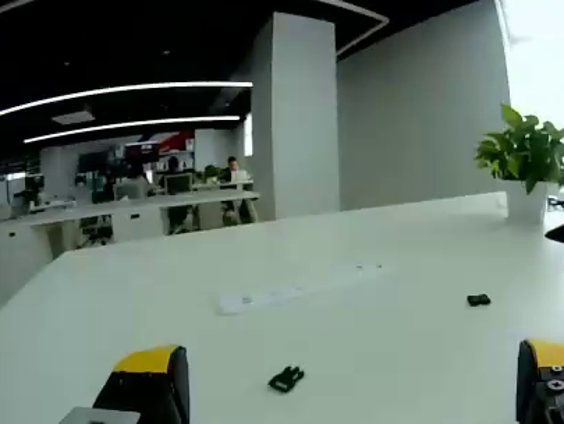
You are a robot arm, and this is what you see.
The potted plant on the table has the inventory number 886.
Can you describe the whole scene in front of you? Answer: I see a white tabletop with two small black pieces and a long, flat white item lying on it, and a leafy green plant in a white pot to the right. Parts of my yellow and black grippers show at the bottom. Behind the table is an office with desks, a large pillar, a dark ceiling and bright strip lights.
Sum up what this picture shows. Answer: It shows a white table in an office with a few small items and a potted plant on it, seen from between yellow and black grippers.
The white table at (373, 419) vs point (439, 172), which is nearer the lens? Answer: The white table at (373, 419).
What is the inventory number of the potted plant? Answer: Its inventory number is 886.
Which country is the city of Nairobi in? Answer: Kenya
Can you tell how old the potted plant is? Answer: No, I can't tell the plant's age from the picture.
